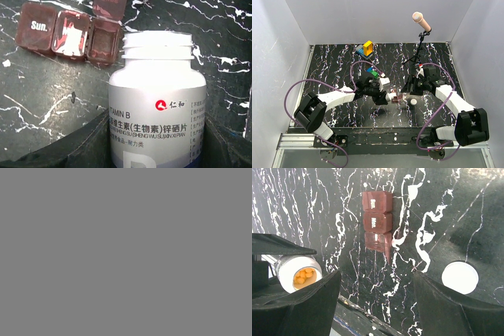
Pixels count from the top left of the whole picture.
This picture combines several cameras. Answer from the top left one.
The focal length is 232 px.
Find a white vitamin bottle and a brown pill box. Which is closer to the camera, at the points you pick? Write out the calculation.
White vitamin bottle: pixel (157, 120), depth ≈ 9.9 cm
Brown pill box: pixel (70, 32), depth ≈ 20.2 cm
Comparison: 9.9 < 20.2
Answer: white vitamin bottle
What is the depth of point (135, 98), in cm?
10.0
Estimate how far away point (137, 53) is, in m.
0.105
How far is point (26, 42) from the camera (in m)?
0.191
